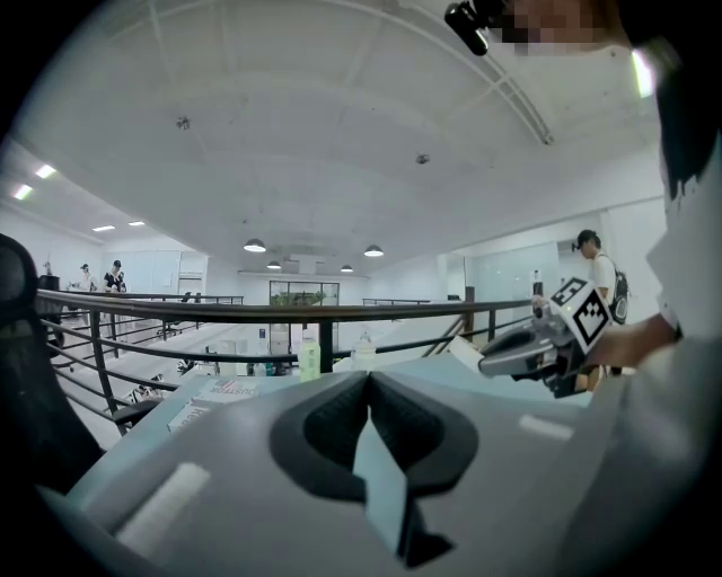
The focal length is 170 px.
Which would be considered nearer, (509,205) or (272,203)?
(509,205)

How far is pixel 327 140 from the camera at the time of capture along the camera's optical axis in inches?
90.81

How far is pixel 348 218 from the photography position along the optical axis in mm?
4967

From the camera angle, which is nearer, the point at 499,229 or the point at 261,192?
the point at 499,229

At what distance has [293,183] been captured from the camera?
3290 mm

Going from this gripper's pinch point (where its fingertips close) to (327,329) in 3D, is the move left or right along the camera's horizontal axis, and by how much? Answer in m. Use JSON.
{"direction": "left", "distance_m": 0.190}

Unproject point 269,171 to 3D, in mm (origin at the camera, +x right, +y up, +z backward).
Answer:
(-1985, 2380, -2812)

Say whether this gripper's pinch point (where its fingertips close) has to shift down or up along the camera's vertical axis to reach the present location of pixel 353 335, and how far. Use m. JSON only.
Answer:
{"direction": "down", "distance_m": 2.279}

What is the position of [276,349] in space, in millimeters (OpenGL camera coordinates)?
(-4488, -3128, -7733)

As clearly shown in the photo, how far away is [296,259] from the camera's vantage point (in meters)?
6.311

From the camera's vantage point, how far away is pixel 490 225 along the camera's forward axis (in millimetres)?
2749

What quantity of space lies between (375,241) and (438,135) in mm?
4526

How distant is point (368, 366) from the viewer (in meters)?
0.500

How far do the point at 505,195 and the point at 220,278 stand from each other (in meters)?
8.239

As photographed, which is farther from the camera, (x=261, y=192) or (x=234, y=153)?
(x=261, y=192)

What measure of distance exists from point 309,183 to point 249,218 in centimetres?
233.4

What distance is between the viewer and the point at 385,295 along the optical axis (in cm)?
680.1

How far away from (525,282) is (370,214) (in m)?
4.617

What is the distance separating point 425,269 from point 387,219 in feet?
6.482

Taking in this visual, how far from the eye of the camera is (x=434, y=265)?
4662 mm

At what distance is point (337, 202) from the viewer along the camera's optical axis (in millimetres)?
4173

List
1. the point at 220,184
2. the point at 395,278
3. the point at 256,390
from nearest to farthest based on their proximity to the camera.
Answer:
the point at 256,390
the point at 220,184
the point at 395,278

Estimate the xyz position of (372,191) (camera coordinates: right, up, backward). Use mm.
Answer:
(158, 2343, -3785)

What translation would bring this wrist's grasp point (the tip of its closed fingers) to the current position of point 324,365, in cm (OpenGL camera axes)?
(-21.5, -33.1, -67.6)

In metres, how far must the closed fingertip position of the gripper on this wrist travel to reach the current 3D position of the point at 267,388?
0.582

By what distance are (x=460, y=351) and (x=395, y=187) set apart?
425.3 cm

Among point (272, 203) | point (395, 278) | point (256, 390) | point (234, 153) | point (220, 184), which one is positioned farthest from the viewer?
point (395, 278)
